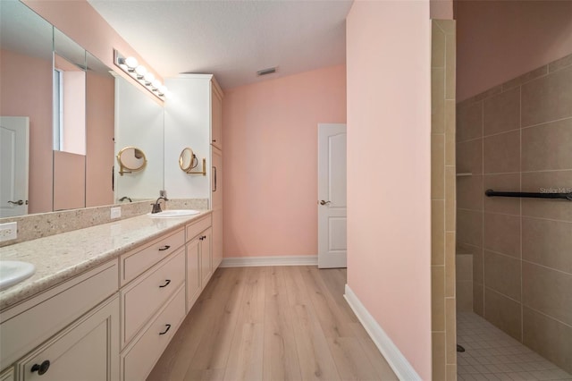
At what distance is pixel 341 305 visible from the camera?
6.73ft

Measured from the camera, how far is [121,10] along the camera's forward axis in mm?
1625

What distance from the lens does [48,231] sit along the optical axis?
1.16 meters

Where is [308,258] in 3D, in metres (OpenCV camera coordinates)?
(0.33, 1.00, 3.16)

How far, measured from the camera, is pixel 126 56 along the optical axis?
194 cm

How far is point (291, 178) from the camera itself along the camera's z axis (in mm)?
3197

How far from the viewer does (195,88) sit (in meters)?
2.49

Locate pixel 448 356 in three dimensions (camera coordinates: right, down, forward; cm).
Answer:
(75, 77, 100)

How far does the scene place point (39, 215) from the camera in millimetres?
1126

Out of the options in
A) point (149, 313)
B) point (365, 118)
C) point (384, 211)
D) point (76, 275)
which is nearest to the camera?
point (76, 275)

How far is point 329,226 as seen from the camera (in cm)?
303

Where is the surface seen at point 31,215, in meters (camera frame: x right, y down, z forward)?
(-1.28, 0.12, 1.09)

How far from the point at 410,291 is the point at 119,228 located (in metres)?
1.79

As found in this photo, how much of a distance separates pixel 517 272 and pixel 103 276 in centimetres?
242

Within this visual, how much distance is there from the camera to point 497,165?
5.34ft

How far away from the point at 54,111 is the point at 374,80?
6.67 ft

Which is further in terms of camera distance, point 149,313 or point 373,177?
point 373,177

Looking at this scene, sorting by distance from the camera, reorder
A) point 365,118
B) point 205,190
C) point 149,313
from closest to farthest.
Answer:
point 149,313 < point 365,118 < point 205,190

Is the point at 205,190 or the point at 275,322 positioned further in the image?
the point at 205,190

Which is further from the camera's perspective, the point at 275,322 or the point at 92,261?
the point at 275,322

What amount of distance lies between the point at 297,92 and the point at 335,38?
35.9 inches

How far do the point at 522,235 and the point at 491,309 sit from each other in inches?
25.4

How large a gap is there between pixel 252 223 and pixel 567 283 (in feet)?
9.37
